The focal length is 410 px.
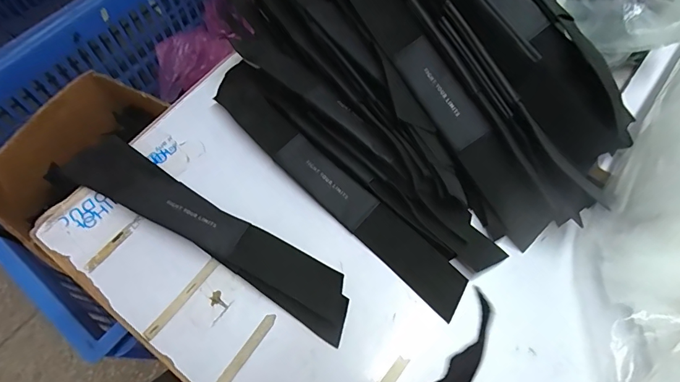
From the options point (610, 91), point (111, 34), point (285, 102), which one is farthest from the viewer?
point (111, 34)

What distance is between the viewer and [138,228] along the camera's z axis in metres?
0.381

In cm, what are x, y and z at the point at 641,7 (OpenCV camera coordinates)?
(26.4, -16.1, 36.0)

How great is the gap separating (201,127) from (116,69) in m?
0.776

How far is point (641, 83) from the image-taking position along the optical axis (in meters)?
0.415

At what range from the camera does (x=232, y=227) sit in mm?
362

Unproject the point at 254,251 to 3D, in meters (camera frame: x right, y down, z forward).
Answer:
(-0.074, 0.052, 0.356)

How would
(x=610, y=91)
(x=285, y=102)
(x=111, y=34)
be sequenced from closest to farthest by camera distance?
(x=610, y=91) → (x=285, y=102) → (x=111, y=34)

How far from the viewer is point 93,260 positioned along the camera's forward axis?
365 millimetres

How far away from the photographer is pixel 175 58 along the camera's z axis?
1058mm

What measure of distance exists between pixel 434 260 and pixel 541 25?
224 millimetres

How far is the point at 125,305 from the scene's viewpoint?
0.382m

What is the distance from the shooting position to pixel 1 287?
3.734 feet

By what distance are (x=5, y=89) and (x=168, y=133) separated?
0.687m

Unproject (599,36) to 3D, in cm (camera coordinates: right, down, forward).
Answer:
(24.0, -14.3, 38.1)

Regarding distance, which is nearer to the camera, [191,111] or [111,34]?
[191,111]

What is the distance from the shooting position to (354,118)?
0.385m

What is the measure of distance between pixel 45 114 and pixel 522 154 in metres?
0.859

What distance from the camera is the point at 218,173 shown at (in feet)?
1.331

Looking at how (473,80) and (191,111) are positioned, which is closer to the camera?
(473,80)

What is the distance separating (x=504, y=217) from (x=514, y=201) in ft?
0.054

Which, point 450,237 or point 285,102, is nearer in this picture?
point 450,237

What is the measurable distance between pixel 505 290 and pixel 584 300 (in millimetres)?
64
